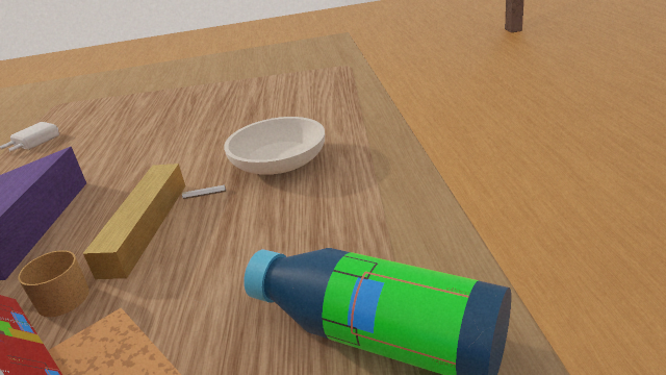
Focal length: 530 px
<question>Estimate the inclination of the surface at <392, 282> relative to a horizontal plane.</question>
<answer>About 12°</answer>
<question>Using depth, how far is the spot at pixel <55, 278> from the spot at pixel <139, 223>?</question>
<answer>About 75 mm</answer>
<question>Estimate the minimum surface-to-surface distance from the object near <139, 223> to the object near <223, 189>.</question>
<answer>About 5 mm</answer>
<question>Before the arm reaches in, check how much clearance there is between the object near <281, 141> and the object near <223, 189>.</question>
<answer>About 20 mm</answer>
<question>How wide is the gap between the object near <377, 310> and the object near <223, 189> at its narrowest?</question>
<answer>About 147 mm</answer>
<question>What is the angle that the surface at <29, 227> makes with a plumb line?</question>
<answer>About 0°</answer>
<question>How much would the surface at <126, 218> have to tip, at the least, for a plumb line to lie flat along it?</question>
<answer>About 90°</answer>
